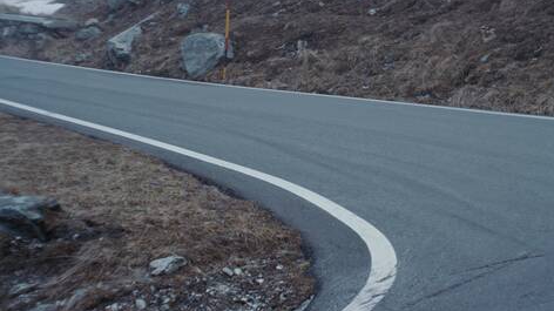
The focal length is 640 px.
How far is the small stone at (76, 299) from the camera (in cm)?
430.1
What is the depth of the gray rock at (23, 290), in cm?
455.1
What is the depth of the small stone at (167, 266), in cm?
464.1
